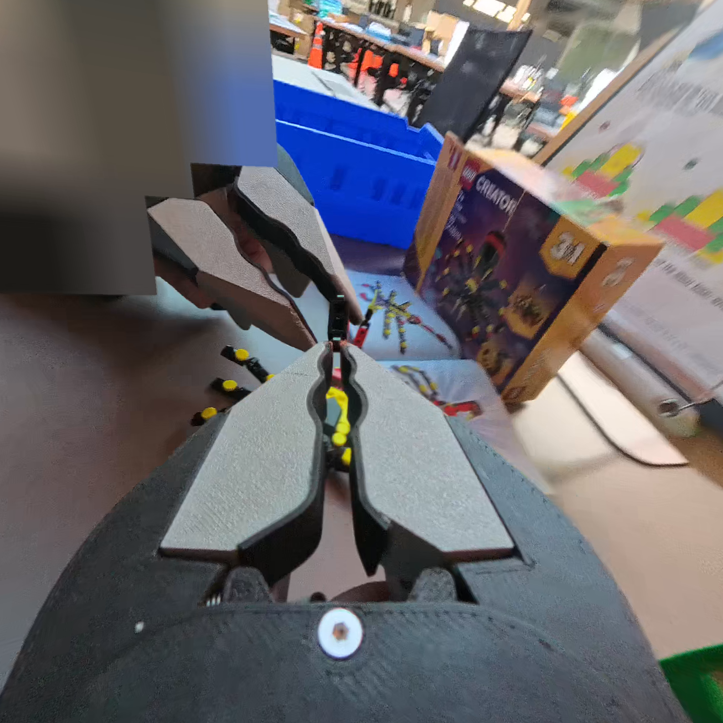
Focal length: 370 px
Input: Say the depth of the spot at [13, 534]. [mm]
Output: around 147 mm
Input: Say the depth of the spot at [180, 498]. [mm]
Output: around 69 mm
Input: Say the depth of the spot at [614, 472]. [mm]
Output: around 288 mm
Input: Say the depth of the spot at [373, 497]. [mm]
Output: around 73 mm
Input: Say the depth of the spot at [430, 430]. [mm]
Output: around 92 mm
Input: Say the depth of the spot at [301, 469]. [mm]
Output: around 78 mm
